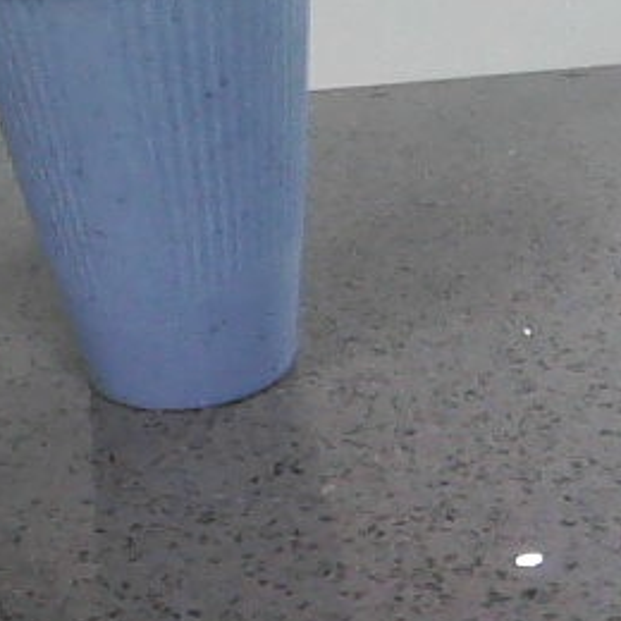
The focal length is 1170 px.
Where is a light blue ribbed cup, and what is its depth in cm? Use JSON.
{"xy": [139, 37], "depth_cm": 24.0}
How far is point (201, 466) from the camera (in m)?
0.270
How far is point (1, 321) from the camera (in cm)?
35.1
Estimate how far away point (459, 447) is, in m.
0.271
